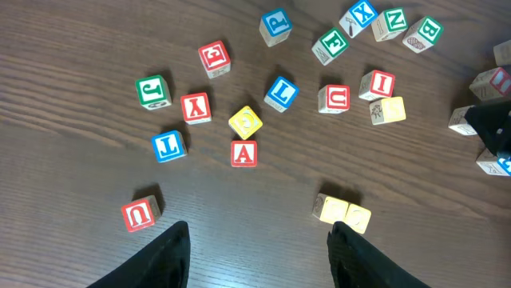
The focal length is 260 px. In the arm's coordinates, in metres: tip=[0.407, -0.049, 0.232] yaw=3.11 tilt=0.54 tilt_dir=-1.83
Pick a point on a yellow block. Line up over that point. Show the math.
Yellow block: at (245, 123)
Where the gripper would land: (230, 183)
Error right in the image: about 0.016 m
Error up in the image: about 0.074 m
Image right, in the arm's axes = (cos(yaw), sin(yaw)) = (cos(3.11), sin(3.11)) = (-1.000, 0.032)
Image up, in the arm's axes = (-sin(yaw), cos(yaw)) = (-0.032, -1.000)
Move = error right * image right + error up * image up = 0.016 * (-1.000, 0.032) + 0.074 * (-0.032, -1.000) = (-0.018, -0.073) m
Target = tip + move = (0.407, -0.049) + (-0.018, -0.073) = (0.389, -0.122) m
Length of the move = sqrt((-0.018)^2 + (-0.073)^2) = 0.075 m
Already lined up (within 0.02 m)? 0.075 >= 0.02, so no
